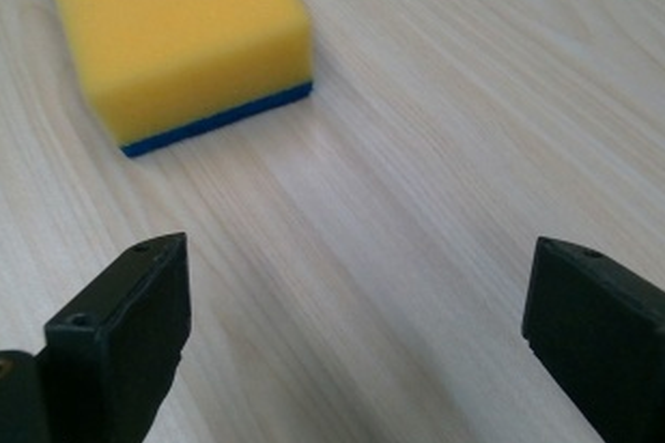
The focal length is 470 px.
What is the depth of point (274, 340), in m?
0.136
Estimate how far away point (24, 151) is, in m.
0.160
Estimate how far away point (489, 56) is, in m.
0.173
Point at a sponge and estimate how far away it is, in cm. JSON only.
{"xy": [179, 41], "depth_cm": 13.4}
